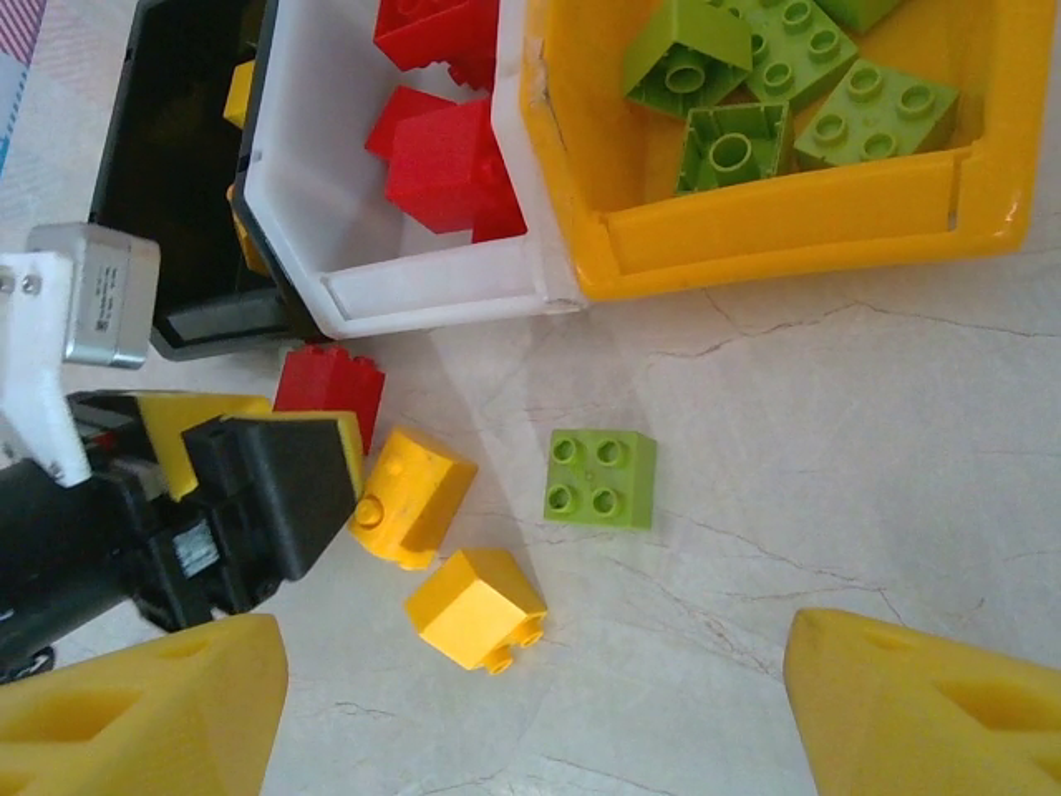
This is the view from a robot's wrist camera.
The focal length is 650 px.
<question>To put the lime green lego at x=690, y=57 dead centre, is aiming the camera a bit more to the right the correct fix?
A. yes
B. no</question>
<answer>A. yes</answer>
<question>Suppose the yellow lego at x=476, y=609 got nudged directly away from the lime green lego at x=690, y=57. Would it move to the left or right in the image?
A. right
B. left</question>
<answer>B. left</answer>
<question>If you slide a sheet of paper up over the printed photo from its bottom edge, which of the yellow lego at x=476, y=609 or the lime green lego at x=690, y=57 gets hidden first?
A. the lime green lego
B. the yellow lego</question>
<answer>B. the yellow lego</answer>
